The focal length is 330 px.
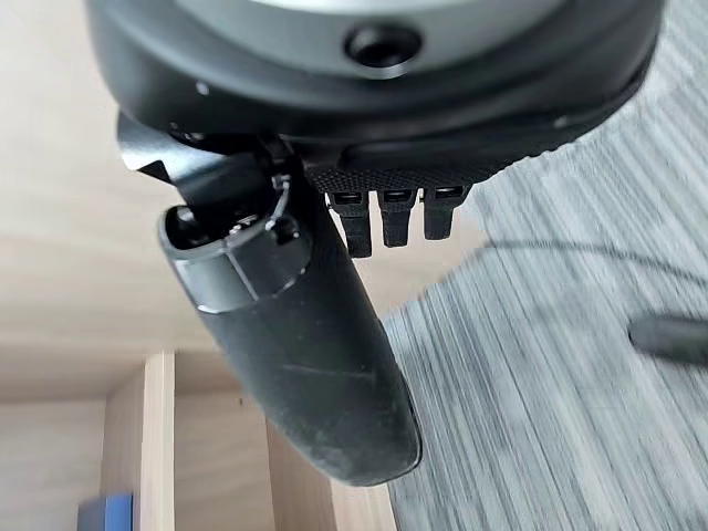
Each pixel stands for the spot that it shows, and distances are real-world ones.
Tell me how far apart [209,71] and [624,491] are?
2.107 ft

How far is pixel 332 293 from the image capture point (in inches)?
2.63

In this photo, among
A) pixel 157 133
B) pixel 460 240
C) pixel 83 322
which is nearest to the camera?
pixel 157 133

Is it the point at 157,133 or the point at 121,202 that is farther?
the point at 121,202

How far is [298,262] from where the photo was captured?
6.0 cm

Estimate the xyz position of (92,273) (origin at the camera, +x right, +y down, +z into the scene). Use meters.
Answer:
(-0.244, -0.002, 0.313)

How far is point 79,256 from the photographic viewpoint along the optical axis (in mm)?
294

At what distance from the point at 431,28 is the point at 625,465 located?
24.38 inches

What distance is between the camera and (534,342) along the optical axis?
1.823ft

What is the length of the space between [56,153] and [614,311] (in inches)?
26.23

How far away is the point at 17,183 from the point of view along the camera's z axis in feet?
0.767

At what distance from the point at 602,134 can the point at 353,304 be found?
2.233 ft

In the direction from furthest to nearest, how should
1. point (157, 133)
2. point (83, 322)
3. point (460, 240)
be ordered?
point (460, 240), point (83, 322), point (157, 133)

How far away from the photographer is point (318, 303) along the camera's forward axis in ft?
0.213

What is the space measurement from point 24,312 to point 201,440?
445mm

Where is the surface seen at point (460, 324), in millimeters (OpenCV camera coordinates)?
(211, 95, 647)

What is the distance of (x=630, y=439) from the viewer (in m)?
0.453

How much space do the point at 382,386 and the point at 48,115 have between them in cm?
27.3

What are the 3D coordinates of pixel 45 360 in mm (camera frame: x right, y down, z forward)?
(-359, 99, 388)

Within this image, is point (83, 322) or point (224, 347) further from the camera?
point (83, 322)

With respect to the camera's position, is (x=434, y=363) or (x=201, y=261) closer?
(x=201, y=261)

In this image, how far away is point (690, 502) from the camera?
399 mm

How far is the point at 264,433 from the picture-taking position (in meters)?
0.778
